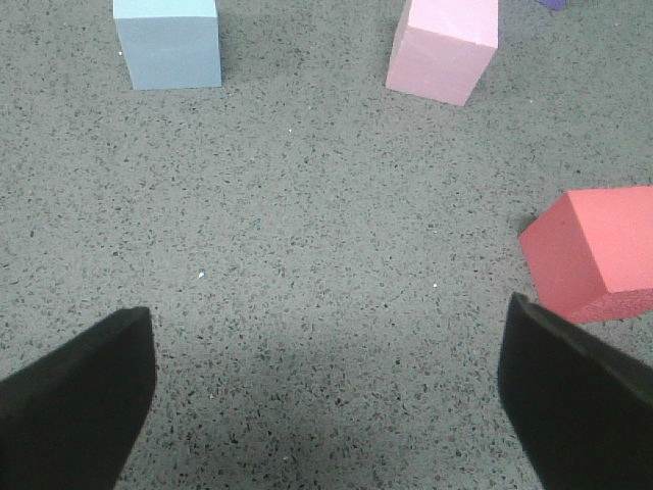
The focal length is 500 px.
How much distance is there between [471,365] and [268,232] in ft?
0.472

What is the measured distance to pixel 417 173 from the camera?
35.0 cm

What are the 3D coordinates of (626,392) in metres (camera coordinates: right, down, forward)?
(0.041, 0.023, 0.069)

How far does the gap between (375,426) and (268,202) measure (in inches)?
5.80

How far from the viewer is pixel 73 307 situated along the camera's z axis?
0.274 m

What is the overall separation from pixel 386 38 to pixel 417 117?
0.082m

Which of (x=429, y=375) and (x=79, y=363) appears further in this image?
(x=429, y=375)

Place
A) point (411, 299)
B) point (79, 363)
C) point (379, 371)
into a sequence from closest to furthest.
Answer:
point (79, 363) → point (379, 371) → point (411, 299)

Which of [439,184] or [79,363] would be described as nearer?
[79,363]

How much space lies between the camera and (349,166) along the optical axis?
1.129 feet

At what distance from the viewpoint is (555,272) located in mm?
300

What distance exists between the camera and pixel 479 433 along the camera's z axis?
27.3 cm

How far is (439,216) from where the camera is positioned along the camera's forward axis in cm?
33.5

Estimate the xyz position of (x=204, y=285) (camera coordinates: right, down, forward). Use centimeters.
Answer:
(-7.1, 3.6, 29.0)

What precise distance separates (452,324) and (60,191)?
0.250 m

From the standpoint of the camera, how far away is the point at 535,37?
0.435 meters

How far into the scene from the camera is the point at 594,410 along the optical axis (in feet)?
0.244

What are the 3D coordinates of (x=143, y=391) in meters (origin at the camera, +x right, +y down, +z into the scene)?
(-0.034, 0.031, 0.094)

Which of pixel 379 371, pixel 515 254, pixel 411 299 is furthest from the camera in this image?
pixel 515 254

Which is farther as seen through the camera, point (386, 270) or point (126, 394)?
point (386, 270)

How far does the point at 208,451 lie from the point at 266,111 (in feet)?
0.723

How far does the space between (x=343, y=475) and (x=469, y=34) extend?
280mm

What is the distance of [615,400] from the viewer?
0.231ft
